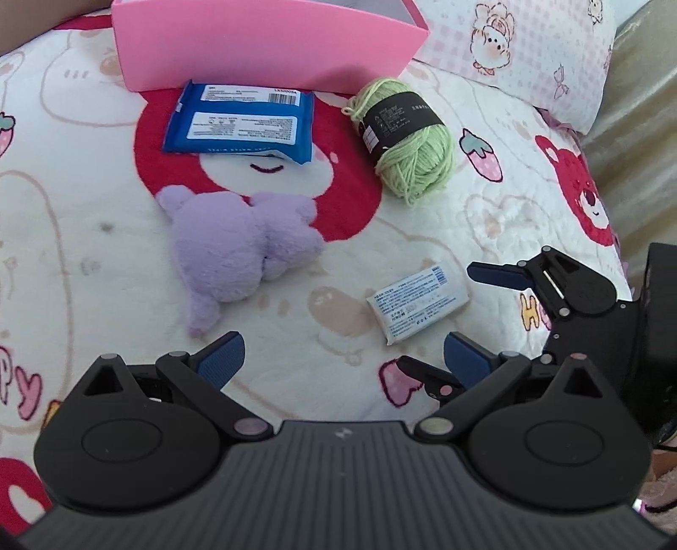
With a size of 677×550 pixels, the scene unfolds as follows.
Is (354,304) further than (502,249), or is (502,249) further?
(502,249)

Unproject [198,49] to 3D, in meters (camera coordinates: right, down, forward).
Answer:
(-0.120, -0.178, 0.201)

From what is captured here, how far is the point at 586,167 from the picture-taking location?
0.473 meters

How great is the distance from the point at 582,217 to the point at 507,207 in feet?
0.689

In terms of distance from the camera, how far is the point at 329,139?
10.91 inches

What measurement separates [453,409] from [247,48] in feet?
0.935

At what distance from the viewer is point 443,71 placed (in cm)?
38.6

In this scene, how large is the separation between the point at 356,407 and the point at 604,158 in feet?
3.328

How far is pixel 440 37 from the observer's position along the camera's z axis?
1.135 feet

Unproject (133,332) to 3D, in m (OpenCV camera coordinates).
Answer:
(-0.134, 0.046, 0.168)

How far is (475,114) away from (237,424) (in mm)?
450

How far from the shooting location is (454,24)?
334 mm

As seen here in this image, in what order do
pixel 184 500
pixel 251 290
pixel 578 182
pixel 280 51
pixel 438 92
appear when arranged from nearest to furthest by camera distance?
pixel 184 500
pixel 251 290
pixel 280 51
pixel 438 92
pixel 578 182

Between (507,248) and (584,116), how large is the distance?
1.819 feet

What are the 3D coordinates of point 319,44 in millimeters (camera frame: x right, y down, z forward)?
(-20, -190, 229)

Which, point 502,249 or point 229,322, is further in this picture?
point 502,249

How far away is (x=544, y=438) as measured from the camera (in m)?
0.049

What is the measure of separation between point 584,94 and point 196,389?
2.649 feet

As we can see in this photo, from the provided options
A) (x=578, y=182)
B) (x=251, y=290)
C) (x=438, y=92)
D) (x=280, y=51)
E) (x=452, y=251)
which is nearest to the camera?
(x=251, y=290)

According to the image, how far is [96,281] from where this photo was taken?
0.550 ft

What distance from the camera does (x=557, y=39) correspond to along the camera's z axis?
14.79 inches

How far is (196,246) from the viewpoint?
0.178m

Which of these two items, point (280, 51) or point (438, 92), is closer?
point (280, 51)
